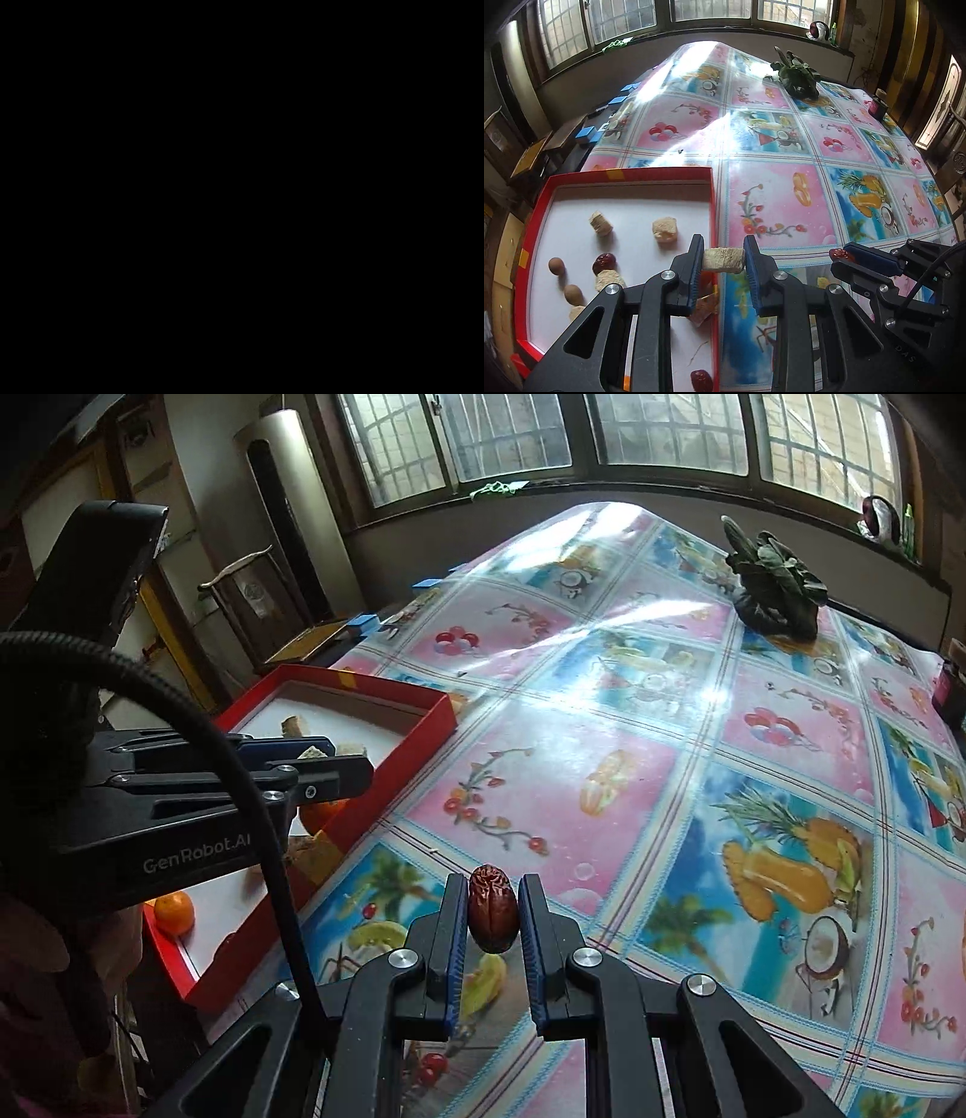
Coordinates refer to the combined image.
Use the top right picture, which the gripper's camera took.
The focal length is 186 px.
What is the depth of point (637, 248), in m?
0.177
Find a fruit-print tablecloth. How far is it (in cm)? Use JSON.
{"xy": [785, 193], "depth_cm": 22.6}
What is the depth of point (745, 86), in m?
0.388
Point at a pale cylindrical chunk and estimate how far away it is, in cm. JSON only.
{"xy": [723, 260], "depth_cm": 10.7}
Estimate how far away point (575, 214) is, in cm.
19.4
